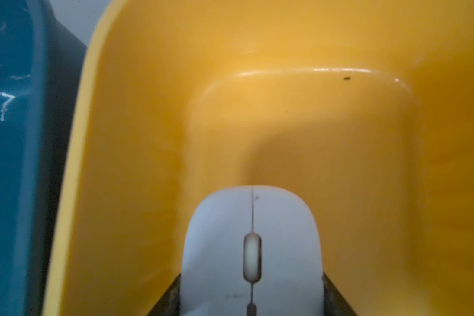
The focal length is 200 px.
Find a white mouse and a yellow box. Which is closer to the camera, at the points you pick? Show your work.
White mouse: pixel (252, 285), depth ≈ 7.2 cm
Yellow box: pixel (366, 99), depth ≈ 12.1 cm
Depths: 7.2 < 12.1
Closer to the camera: white mouse
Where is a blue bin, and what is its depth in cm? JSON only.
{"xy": [22, 53], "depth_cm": 12.1}
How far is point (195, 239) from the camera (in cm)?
7.8
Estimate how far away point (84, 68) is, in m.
0.071
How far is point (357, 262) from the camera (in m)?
0.111
